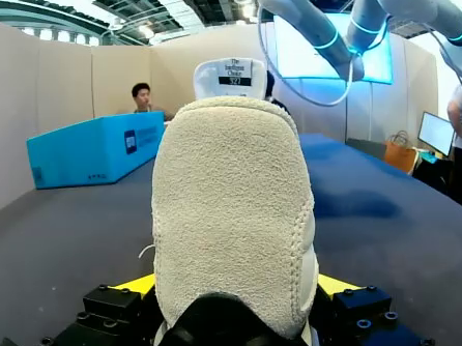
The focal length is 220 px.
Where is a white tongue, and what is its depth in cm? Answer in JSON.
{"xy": [234, 201], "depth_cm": 7.2}
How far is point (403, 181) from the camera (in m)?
0.345
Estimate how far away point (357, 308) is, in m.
0.069
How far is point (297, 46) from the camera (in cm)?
156.0
